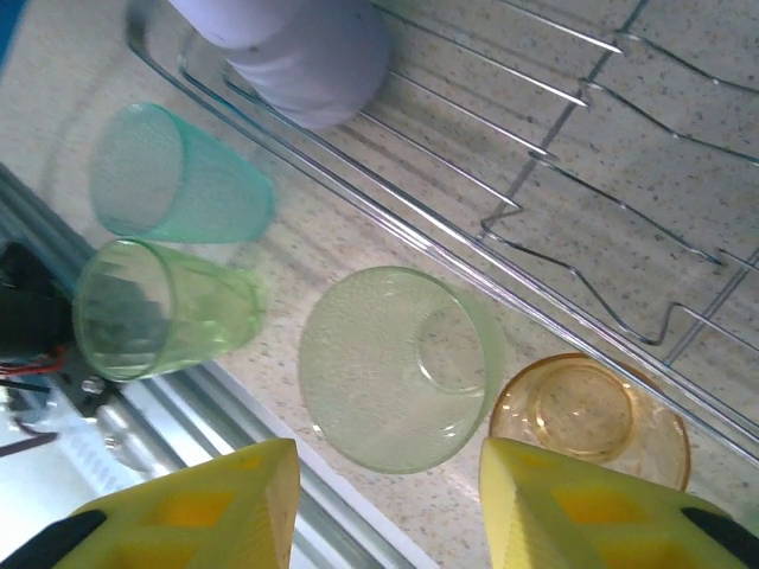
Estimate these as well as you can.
[INFO] estimated width of the green cup seen at (159,308): 7 cm.
[INFO] the dish rack z-depth: 26 cm.
